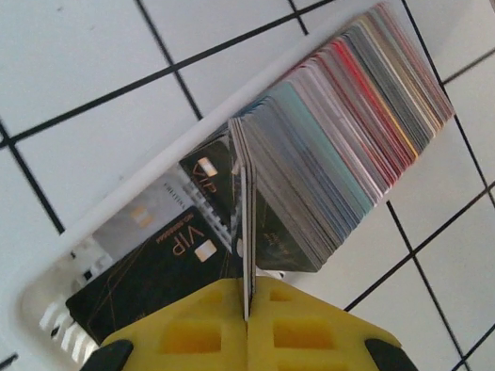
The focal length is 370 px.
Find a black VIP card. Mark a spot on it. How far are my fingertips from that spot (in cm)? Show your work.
Where the fingertips would meet: at (245, 300), depth ~ 9.3 cm
Black VIP card: at (183, 257), depth ~ 21.2 cm
Forward = object depth - fingertip depth = 21.2 - 9.3 = 11.9 cm
Right of the fingertips ~ -3.2 cm
Down from the fingertips ~ 1.9 cm
Straight-line distance = sqrt(forward**2 + right**2 + down**2) = sqrt(11.9**2 + (-3.2)**2 + 1.9**2) = 12.5 cm
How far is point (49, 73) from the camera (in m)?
0.204
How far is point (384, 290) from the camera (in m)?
0.272
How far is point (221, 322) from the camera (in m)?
0.070
